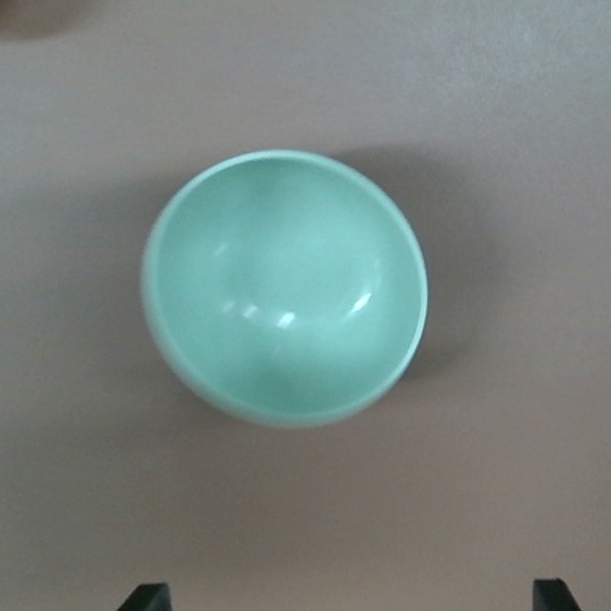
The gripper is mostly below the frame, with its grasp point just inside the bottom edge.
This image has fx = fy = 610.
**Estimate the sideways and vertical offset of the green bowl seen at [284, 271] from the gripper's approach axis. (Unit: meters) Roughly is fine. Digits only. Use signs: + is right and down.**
(-0.05, -0.09)

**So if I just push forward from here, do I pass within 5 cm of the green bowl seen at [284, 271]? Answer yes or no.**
No

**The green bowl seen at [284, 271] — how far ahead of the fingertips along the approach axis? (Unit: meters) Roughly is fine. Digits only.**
0.18

